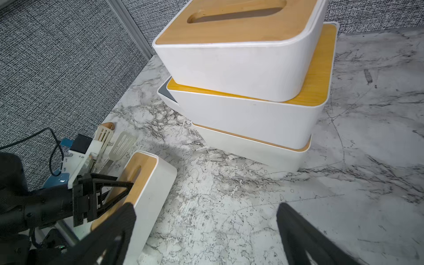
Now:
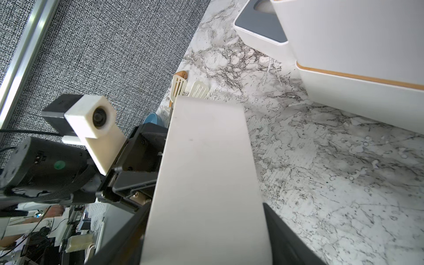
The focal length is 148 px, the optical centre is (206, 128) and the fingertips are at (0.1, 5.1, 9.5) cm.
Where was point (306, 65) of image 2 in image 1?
[197, 123]
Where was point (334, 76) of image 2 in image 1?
[212, 130]
